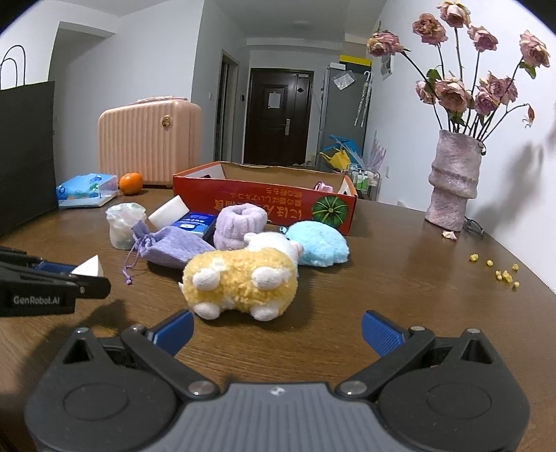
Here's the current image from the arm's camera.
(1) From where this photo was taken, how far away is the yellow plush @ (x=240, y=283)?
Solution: about 20.7 centimetres
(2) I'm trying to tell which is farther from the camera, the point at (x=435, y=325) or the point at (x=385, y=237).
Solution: the point at (x=385, y=237)
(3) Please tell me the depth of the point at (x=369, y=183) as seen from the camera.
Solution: about 192.4 centimetres
